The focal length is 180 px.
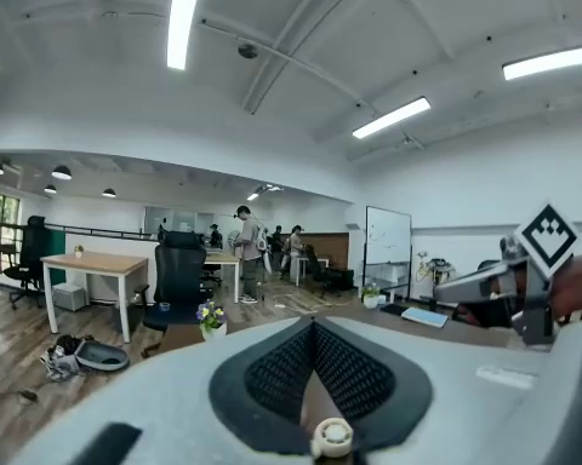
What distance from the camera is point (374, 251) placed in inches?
101.91

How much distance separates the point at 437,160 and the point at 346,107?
6.192 feet

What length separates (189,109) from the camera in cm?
247.6

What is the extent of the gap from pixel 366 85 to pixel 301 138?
164.6cm

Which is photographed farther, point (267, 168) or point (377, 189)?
point (377, 189)

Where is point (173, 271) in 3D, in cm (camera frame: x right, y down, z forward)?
(-115.7, 38.8, 165.3)

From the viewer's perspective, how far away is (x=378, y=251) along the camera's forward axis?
8.633 feet

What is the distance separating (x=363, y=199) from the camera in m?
4.025

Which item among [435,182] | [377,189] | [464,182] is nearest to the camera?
[464,182]

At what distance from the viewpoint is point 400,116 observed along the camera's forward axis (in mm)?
1873

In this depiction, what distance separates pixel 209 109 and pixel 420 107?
3.143 m

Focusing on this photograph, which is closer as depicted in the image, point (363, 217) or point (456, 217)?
point (456, 217)

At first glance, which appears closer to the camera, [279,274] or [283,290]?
[283,290]

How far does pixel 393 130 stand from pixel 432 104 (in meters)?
0.846

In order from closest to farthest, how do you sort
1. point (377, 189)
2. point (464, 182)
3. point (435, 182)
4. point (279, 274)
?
point (464, 182) → point (435, 182) → point (377, 189) → point (279, 274)

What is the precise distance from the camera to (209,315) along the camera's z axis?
1.841 feet

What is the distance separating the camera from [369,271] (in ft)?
10.433

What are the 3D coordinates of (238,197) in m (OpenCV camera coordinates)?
(-1.690, -1.097, 5.724)

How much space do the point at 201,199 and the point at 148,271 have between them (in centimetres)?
348.9

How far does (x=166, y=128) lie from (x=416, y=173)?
437.3 cm

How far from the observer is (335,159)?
3830 mm

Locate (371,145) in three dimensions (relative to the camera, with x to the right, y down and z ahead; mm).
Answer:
(1678, -1846, 3416)

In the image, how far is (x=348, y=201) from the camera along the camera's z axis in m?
4.058
